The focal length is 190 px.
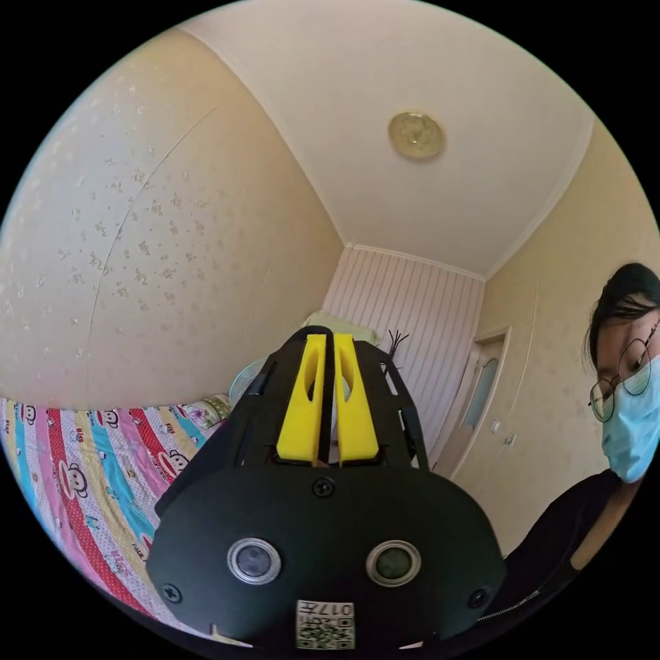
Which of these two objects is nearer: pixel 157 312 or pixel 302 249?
pixel 157 312

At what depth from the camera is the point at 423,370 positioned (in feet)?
7.19

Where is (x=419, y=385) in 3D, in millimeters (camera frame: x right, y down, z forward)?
(1065, 582, 2187)

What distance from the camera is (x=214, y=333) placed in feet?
4.14

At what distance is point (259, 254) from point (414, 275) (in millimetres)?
1911

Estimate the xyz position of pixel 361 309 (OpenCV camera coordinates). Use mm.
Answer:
(385, -357, 2474)

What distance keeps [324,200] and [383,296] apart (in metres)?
1.36

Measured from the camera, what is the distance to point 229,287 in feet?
4.12

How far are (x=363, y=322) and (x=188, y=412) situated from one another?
6.792 ft

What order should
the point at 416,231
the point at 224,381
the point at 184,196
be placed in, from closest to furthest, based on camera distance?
the point at 184,196, the point at 224,381, the point at 416,231

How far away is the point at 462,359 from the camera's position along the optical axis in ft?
6.92

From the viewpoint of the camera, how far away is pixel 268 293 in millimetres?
1647

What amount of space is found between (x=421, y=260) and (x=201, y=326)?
259.6 cm

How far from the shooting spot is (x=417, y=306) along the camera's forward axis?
2294 mm

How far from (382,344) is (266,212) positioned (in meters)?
1.85

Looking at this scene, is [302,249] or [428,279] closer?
[302,249]

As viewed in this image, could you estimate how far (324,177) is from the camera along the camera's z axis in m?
1.45

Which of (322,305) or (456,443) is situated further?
(322,305)

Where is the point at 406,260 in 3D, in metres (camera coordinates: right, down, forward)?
(0.996, -1.031, 2.374)

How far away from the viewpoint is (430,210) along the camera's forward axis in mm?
1471

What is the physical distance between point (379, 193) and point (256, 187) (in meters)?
1.09

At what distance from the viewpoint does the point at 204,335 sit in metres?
1.19

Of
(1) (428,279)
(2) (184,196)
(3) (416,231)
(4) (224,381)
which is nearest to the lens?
(2) (184,196)
